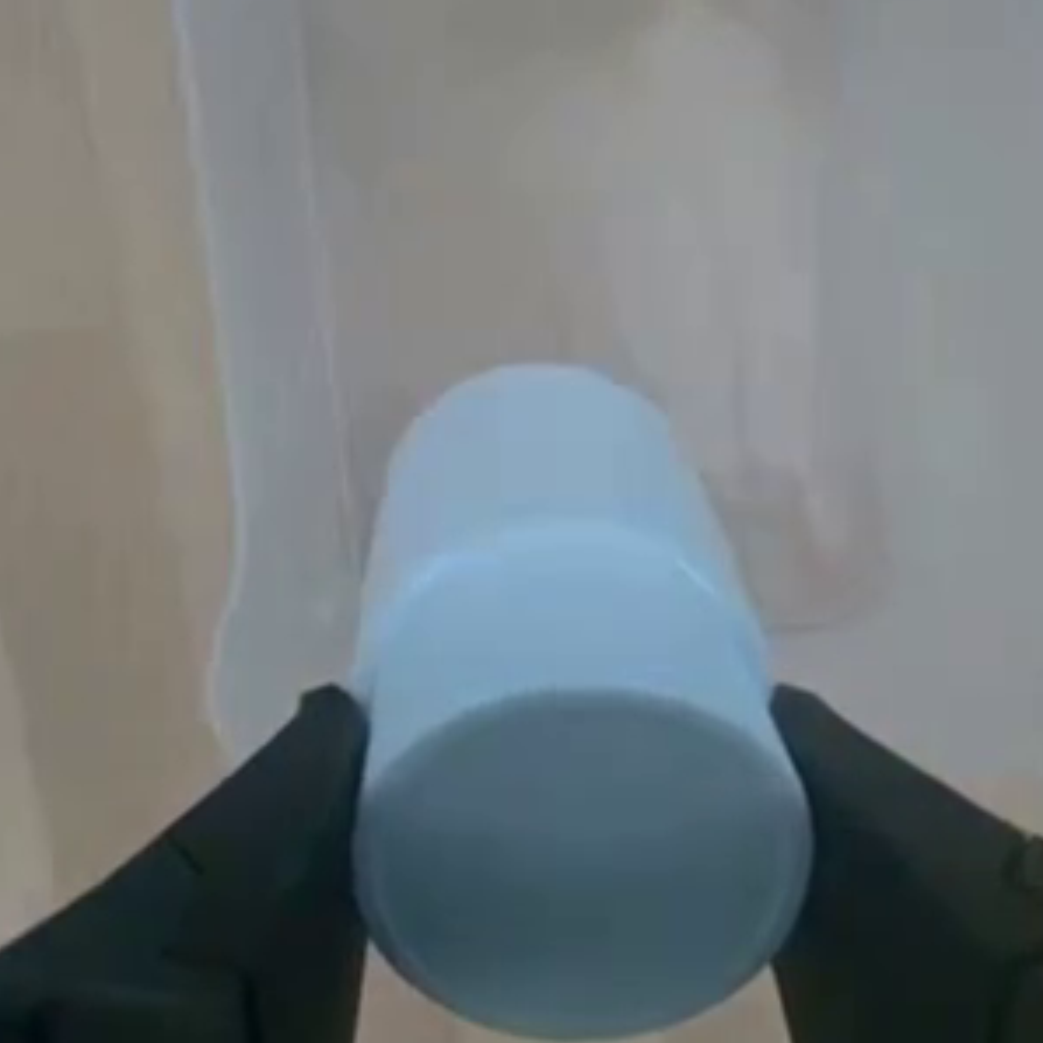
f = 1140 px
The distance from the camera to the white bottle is 3 in.
